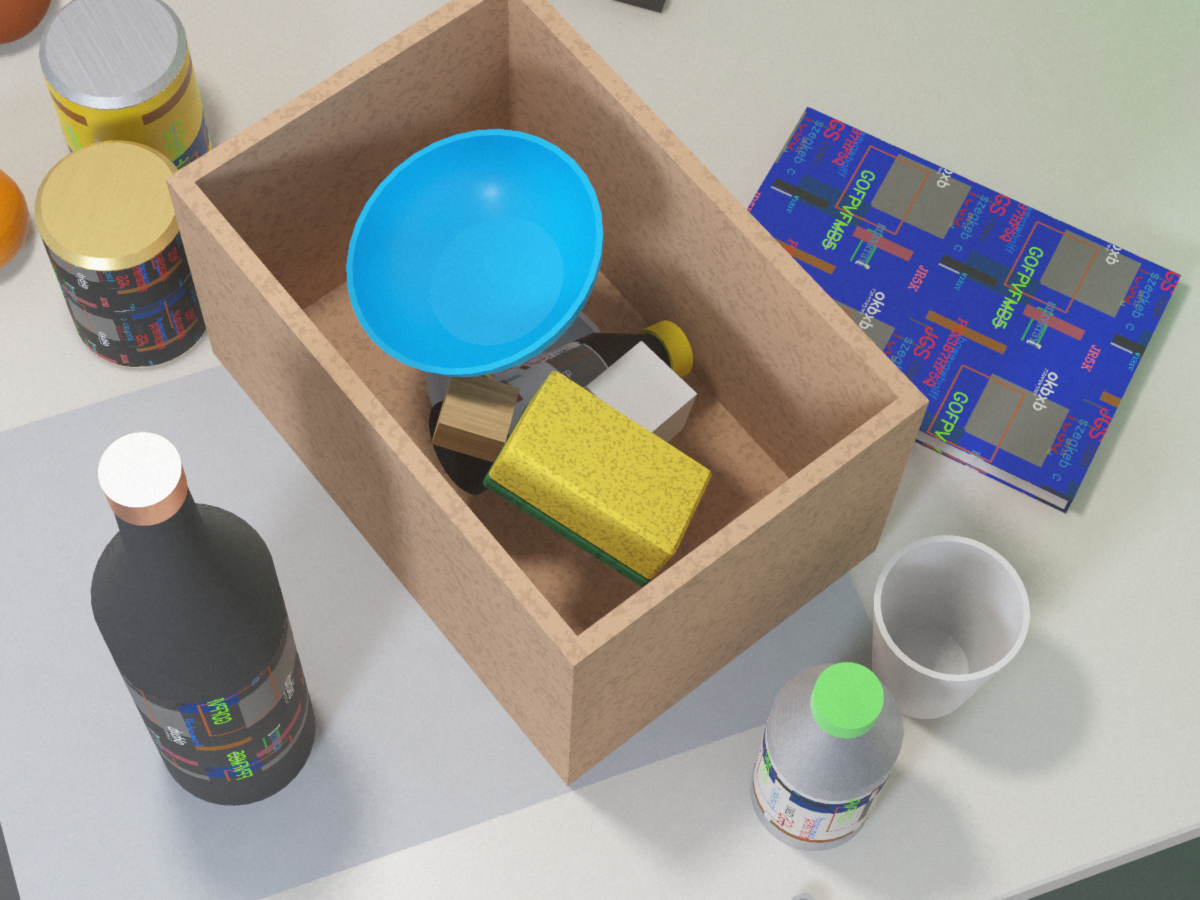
- What is the distance between the camera and point (1195, 79) (mm)? Leave out the unit.
= 1270
- From the camera, how far is the bottle at (199, 631) (mm)? Leave out the unit.
= 891
- For this image, determine the depth of the sponge at (598, 479). Give it in mm. Leave out the unit.
= 991
- what depth is point (123, 346) at
Give it in mm. Leave out the unit.
= 1147
- From this vantage point, how far off is the bowl at (475, 253) (mm)? Leave out the unit.
= 1065
- What depth would a depth sensor at the camera report for point (1159, 864) (mm)? Leave out the unit.
= 1718
- Checking: how far is the block at (475, 416) from my camera right now (mm)? Leave out the unit.
= 1024
